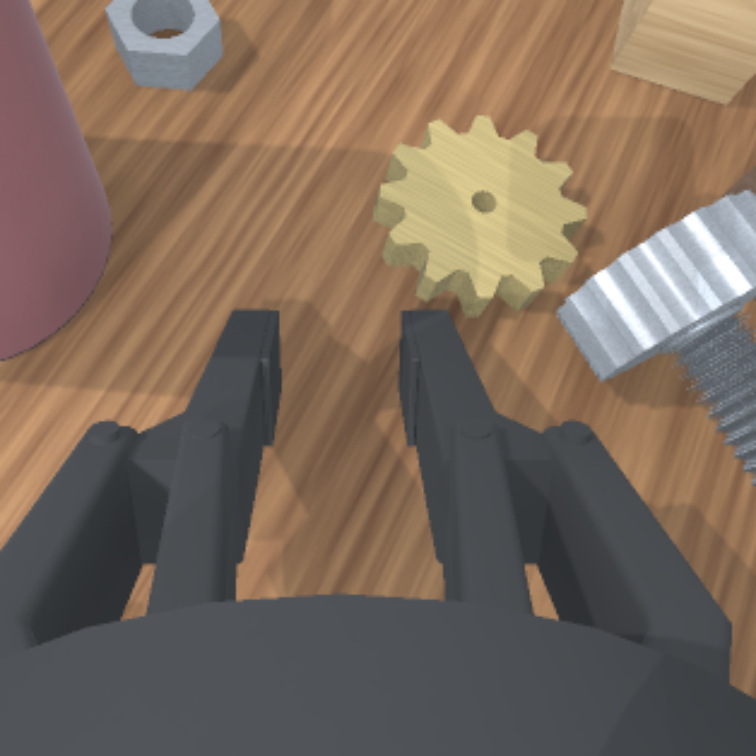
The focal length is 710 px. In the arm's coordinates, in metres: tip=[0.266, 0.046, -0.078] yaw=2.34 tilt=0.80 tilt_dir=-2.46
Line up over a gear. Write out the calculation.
Gear: at (468, 237)
Where the gripper would land if lowered straight down: (336, 363)
Error right in the image ≈ 0.031 m
Error up in the image ≈ 0.030 m
Image right, in the arm's axes = (cos(yaw), sin(yaw)) = (cos(2.34), sin(2.34)) = (-0.696, 0.718)
Image up, in the arm's axes = (-sin(yaw), cos(yaw)) = (-0.718, -0.696)
Move = error right · image right + error up · image up = 0.031 · (-0.696, 0.718) + 0.030 · (-0.718, -0.696) = (-0.043, 0.001) m
Target = tip + move = (0.266, 0.046) + (-0.043, 0.001) = (0.223, 0.047) m
Length of the move = √((-0.043)² + 0.001²) = 0.043 m
Lined up before moving (within 0.02 m)? 0.043 ≥ 0.02, so no
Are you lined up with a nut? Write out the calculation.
Nut: at (157, 15)
Where the gripper would land if lowered straight down: (336, 363)
Error right in the image ≈ -0.050 m
Error up in the image ≈ 0.097 m
Image right, in the arm's axes = (cos(yaw), sin(yaw)) = (cos(2.34), sin(2.34)) = (-0.696, 0.718)
Image up, in the arm's axes = (-sin(yaw), cos(yaw)) = (-0.718, -0.696)
Move = error right · image right + error up · image up = -0.050 · (-0.696, 0.718) + 0.097 · (-0.718, -0.696) = (-0.035, -0.103) m
Target = tip + move = (0.266, 0.046) + (-0.035, -0.103) = (0.231, -0.057) m
Length of the move = √((-0.035)² + (-0.103)²) = 0.109 m
Lined up (within 0.02 m)? 0.109 ≥ 0.02, so no
